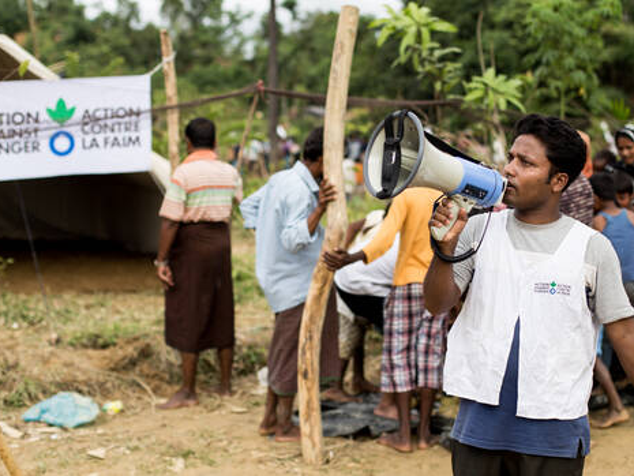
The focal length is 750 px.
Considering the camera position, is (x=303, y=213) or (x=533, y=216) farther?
(x=303, y=213)

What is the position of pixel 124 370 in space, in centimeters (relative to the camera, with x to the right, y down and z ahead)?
(-135, 93, 530)

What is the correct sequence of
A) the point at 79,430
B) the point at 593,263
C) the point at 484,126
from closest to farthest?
1. the point at 593,263
2. the point at 79,430
3. the point at 484,126

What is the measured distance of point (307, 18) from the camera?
116ft

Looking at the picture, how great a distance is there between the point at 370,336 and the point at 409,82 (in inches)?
674

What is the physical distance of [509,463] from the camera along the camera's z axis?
212cm

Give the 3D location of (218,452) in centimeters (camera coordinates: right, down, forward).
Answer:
(-53, 116, 410)

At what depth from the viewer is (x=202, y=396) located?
5.09 m

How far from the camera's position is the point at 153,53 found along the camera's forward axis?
3618 centimetres

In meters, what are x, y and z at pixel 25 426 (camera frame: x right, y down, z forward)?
(-1.71, 1.11, 4.46)

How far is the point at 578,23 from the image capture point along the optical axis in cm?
696

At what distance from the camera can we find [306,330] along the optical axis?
3.72 m

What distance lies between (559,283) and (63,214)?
8470mm

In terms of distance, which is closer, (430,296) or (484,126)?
(430,296)

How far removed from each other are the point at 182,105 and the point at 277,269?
5.35 ft

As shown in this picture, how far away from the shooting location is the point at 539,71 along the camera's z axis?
22.9ft

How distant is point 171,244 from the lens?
15.5 feet

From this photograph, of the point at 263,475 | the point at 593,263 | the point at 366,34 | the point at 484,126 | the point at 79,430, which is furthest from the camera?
the point at 366,34

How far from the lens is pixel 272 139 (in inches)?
719

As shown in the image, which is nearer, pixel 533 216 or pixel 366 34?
pixel 533 216

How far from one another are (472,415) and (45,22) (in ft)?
106

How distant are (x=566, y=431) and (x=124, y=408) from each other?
346 cm

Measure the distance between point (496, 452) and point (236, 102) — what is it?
13.8 m
